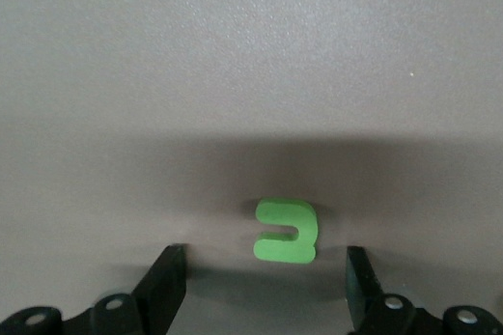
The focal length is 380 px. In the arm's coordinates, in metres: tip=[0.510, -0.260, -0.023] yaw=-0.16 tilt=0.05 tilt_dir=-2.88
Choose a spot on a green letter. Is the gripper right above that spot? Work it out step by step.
Green letter: at (306, 231)
Going straight down, the gripper lands at: (264, 261)
Offset right in the image ≈ 0.019 m
Offset up in the image ≈ 0.021 m
Image right, in the arm's axes = (cos(yaw), sin(yaw)) = (cos(-0.16), sin(-0.16)) = (0.987, -0.159)
Image up, in the arm's axes = (-sin(yaw), cos(yaw)) = (0.159, 0.987)
Move = offset right * image right + offset up * image up = 0.019 * (0.987, -0.159) + 0.021 * (0.159, 0.987) = (0.022, 0.018) m
Target = tip + move = (0.510, -0.260) + (0.022, 0.018) = (0.532, -0.242) m
Distance to move = sqrt(0.022^2 + 0.018^2) = 0.028 m
Lined up (within 0.02 m)? 0.028 >= 0.02, so no
